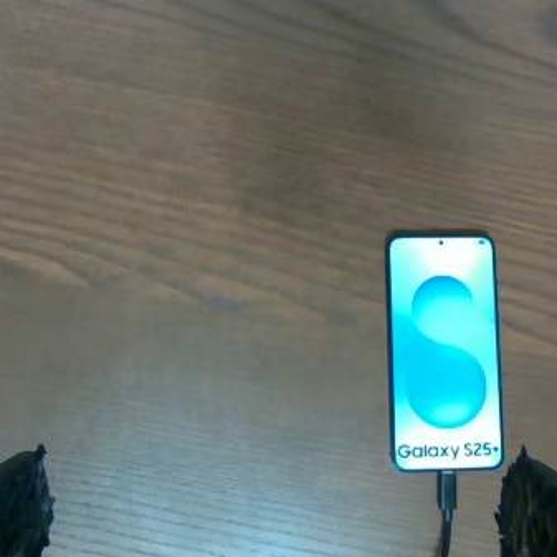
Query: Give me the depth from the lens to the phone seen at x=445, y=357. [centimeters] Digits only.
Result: 36.0
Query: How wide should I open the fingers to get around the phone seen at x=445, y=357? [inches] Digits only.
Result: 2.9
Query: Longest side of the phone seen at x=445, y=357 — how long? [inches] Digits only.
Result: 6.3
